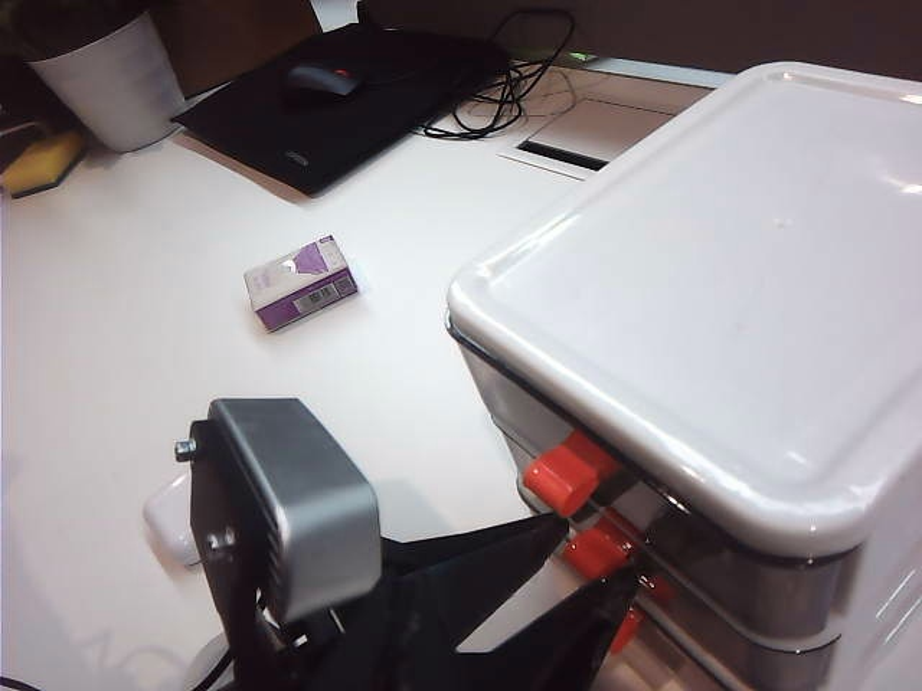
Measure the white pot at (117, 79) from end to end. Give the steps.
Actual span ≈ 13.1 cm
Opposite edges: (74, 110), (170, 68)
Span in the image = √((170 − 74)² + (110 − 68)²) = 105 px
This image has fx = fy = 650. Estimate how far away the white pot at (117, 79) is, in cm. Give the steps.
Depth = focal length × actual span ÷ span in the image = 650 × 13.1 ÷ 105 = 81.1 cm
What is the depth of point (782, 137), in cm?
21.9
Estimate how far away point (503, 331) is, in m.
0.185
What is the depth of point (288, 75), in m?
0.755
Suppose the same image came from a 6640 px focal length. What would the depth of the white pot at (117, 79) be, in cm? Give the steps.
Depth = focal length × actual span ÷ span in the image = 6640 × 13.1 ÷ 105 = 828.4 cm
